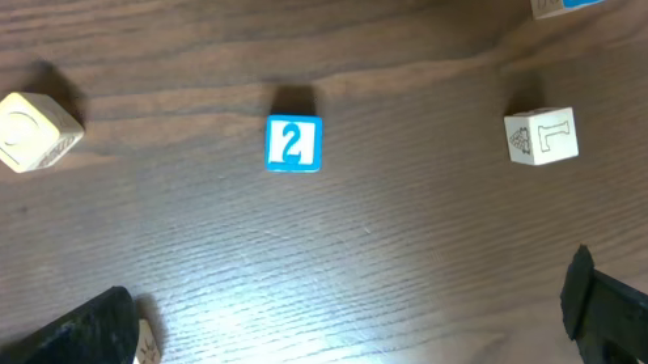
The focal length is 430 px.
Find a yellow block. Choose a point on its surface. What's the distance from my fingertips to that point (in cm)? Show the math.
Where the fingertips would meet: pixel (340, 316), depth ≈ 9.5 cm
Yellow block: pixel (28, 131), depth ≈ 20.9 cm
Ahead = object depth − fingertip depth = 20.9 − 9.5 = 11.4 cm
Right of the fingertips ≈ -15.5 cm
Down from the fingertips ≈ -4.9 cm
Distance = √(ahead² + right² + down²) = √(11.4² + (-15.5)² + (-4.9)²) = 19.9 cm
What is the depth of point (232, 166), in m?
0.26
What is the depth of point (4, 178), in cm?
23.7
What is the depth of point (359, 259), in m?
0.27
